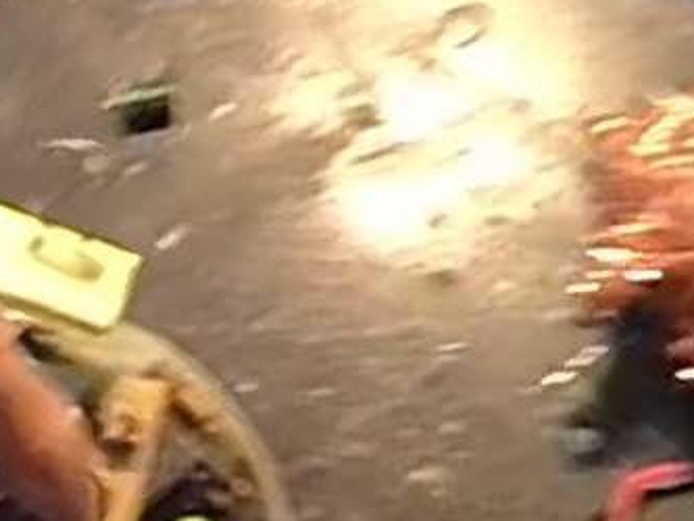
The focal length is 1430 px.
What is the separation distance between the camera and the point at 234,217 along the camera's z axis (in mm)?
416

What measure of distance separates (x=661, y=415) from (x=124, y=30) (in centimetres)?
19.9

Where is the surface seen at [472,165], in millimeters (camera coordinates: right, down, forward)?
(37, -28, 427)

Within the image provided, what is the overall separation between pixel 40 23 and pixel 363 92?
0.337 feet

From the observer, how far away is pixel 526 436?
1.278 feet

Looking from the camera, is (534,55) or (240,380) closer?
(240,380)

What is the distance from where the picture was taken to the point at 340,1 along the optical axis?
44.7 cm

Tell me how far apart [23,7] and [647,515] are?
24.2 centimetres

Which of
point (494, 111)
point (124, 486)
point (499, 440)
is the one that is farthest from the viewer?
point (494, 111)

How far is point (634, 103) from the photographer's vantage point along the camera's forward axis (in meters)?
0.43

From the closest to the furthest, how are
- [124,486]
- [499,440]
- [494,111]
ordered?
[124,486] → [499,440] → [494,111]

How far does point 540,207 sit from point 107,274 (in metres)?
0.13

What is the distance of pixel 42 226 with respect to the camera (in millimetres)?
346

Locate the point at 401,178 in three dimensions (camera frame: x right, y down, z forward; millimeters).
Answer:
(16, -24, 424)

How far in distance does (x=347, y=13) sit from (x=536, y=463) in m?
0.15

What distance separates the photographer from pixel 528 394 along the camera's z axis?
393 millimetres

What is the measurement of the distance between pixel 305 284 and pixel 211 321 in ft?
0.09

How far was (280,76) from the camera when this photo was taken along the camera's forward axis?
0.43 m

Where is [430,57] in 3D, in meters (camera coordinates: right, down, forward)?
(0.026, -0.063, 0.441)

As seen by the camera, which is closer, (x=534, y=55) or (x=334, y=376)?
(x=334, y=376)

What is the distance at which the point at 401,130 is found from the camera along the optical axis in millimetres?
431

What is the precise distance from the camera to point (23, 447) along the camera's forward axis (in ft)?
0.72

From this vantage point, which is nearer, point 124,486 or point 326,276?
point 124,486
